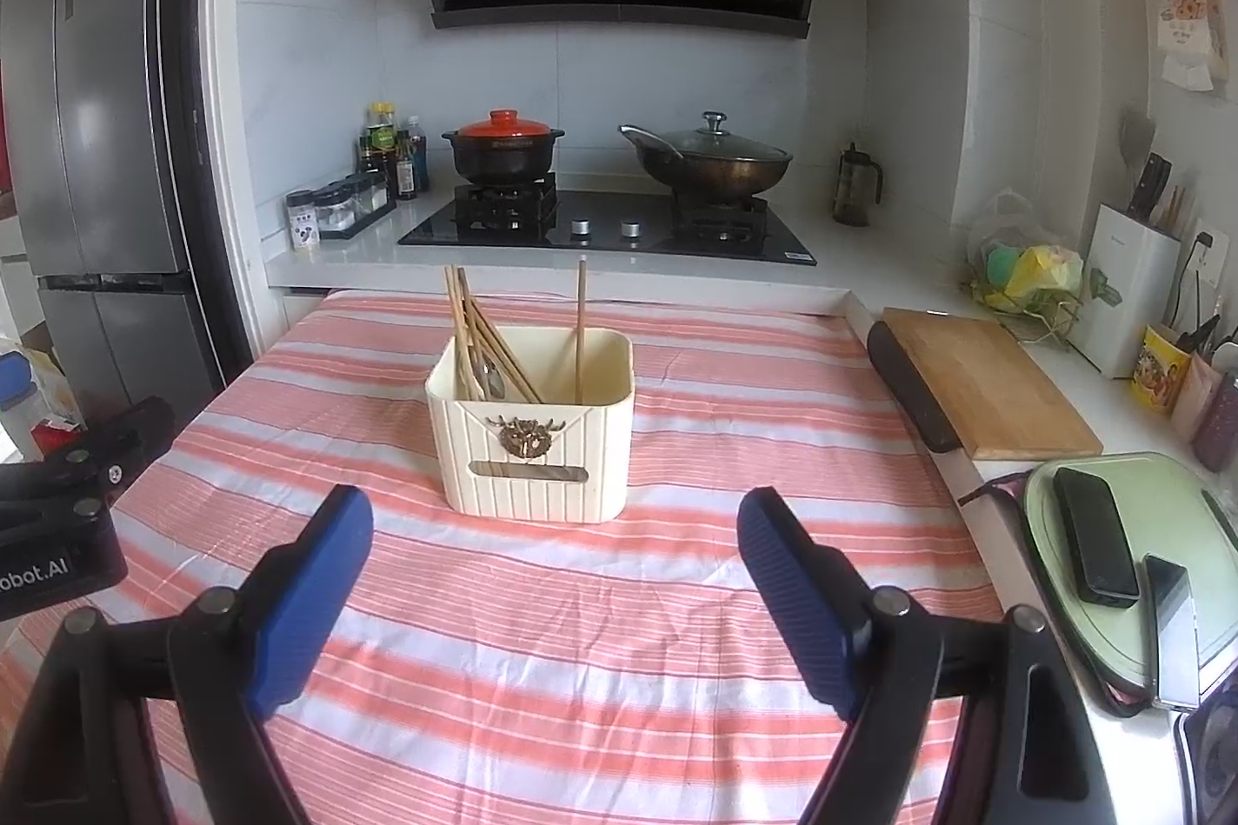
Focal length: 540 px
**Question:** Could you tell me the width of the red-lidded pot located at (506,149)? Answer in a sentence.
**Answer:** The span of the red-lidded pot located at (506,149) from edge to edge is 21.7 cm.

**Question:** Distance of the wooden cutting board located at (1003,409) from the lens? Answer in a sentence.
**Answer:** The depth at the wooden cutting board located at (1003,409) is 42.5 cm.

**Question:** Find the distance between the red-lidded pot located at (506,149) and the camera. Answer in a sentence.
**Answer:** The depth of the red-lidded pot located at (506,149) is 98.9 cm.

